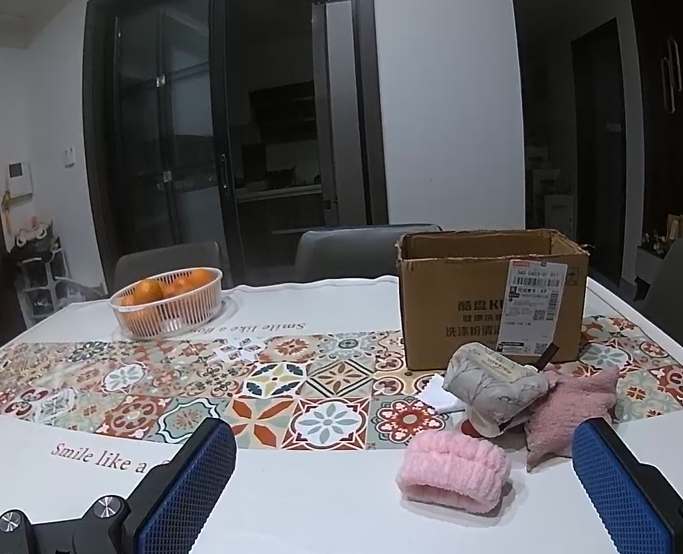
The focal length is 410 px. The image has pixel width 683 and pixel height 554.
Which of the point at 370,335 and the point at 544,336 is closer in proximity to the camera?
the point at 544,336

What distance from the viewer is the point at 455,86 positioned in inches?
60.00

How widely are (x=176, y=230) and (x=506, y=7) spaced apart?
1.900m

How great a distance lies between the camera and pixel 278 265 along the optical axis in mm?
3844

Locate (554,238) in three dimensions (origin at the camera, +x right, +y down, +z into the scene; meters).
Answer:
(0.314, -0.062, 0.547)

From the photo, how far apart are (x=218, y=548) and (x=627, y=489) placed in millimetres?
325

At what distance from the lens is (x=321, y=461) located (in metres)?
0.375

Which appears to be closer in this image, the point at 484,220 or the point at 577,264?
the point at 577,264

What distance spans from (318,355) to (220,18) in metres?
1.848

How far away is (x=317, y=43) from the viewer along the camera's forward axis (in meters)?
1.813

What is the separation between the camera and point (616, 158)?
2.531 m

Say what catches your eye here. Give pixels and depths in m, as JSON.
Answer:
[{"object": "tile-pattern runner", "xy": [274, 384], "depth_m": 0.533}, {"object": "table", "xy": [309, 550], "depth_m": 0.271}, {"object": "cardboard box", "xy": [491, 294], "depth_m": 0.466}, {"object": "pink towel", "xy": [572, 411], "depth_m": 0.323}]

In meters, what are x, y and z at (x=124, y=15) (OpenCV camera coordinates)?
(-1.283, -1.468, 1.716)

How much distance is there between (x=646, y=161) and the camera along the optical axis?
2.057 metres

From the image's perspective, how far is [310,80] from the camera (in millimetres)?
3561

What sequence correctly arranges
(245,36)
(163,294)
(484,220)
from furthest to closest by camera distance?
(245,36) → (484,220) → (163,294)

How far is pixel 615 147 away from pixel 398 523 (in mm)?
3276

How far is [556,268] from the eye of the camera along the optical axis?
44.1 cm
